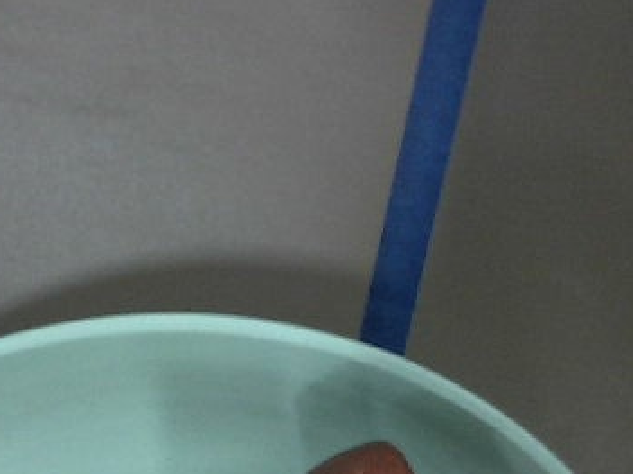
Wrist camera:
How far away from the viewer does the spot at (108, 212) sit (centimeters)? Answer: approximately 16.2 cm
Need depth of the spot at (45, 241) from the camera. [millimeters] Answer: approximately 162 mm
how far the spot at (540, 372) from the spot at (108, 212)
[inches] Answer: approximately 3.7 in
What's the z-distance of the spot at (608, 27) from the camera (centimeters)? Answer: approximately 16.3 cm
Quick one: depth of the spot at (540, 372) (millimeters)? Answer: approximately 174 mm
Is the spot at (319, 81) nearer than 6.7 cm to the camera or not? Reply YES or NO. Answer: NO
